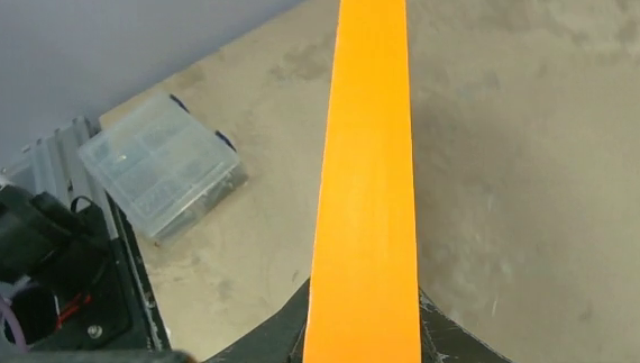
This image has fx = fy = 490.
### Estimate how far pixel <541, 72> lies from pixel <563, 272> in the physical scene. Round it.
approx 26 cm

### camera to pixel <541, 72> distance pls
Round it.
Somewhere near 56 cm.

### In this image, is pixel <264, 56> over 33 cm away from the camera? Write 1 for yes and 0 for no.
1

